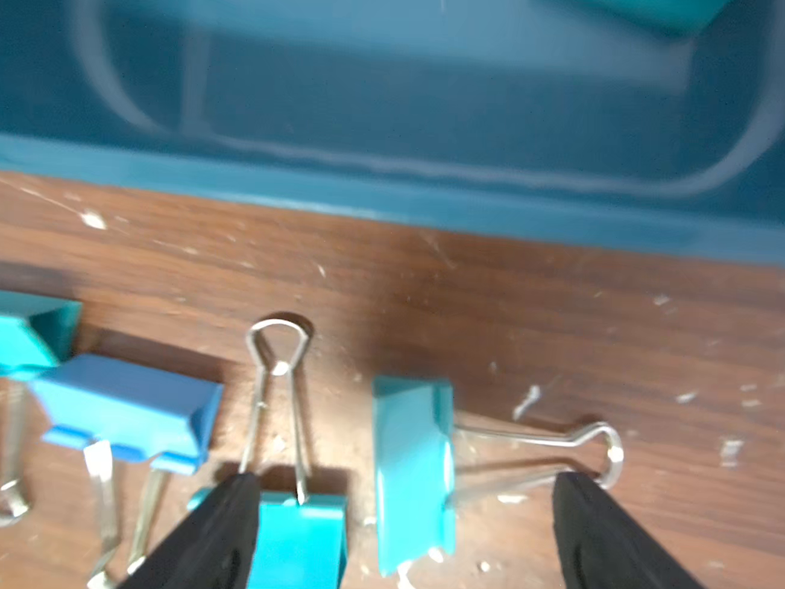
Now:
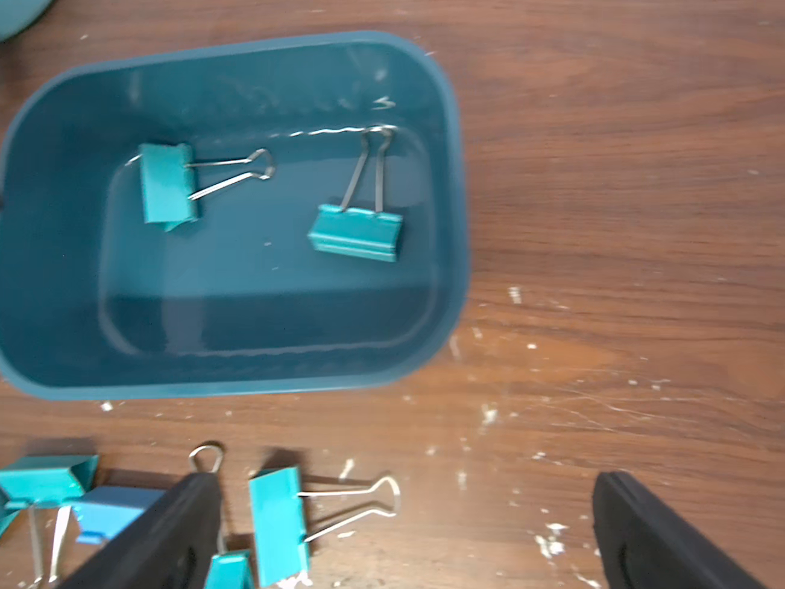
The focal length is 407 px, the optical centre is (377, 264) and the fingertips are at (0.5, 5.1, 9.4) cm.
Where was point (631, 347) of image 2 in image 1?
out of view
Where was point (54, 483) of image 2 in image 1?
[1, 339]
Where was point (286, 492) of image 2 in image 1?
[429, 428]
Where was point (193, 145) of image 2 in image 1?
out of view
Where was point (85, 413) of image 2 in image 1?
[52, 226]
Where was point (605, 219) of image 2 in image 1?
out of view
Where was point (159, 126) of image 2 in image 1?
out of view
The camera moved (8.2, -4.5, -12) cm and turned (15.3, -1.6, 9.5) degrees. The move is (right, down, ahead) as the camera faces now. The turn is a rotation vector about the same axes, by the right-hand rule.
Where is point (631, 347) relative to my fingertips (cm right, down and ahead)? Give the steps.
Match in image 1: out of view, so can't triangulate
Estimated depth ~ 23.8 cm
Right of the camera ~ 14.8 cm
Down from the camera ~ 4.5 cm
From the fingertips = (right, down, depth) - fingertips = (14.8, 4.5, 23.8) - (0.5, 5.1, 9.4) = (14.3, -0.6, 14.4) cm
Between the fingers? no
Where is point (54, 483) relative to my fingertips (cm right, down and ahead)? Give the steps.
Match in image 1: (1, 339)
Lens distortion: small
Without the rotation = (1, 339) rotated by (-15.3, 1.6, -9.5) degrees = (9, 525)
Disparity in x = 9 - 54 = -45 px
Pixels from centre = 9 - 377 = -368 px
Depth = (focal length * move right - pixels from centre * move ahead) / disparity = (407 * 8.2 - (-368) * (-12)) / (-45) = (3337.4 - 4416) / (-45) = -1078.6 / (-45) = 24.0 cm
Right of the camera ~ -19.2 cm
Down from the camera ~ 12.1 cm
From the fingertips = (right, down, depth) - fingertips = (-19.2, 12.1, 24.0) - (0.5, 5.1, 9.4) = (-19.7, 7.0, 14.6) cm
Between the fingers? no
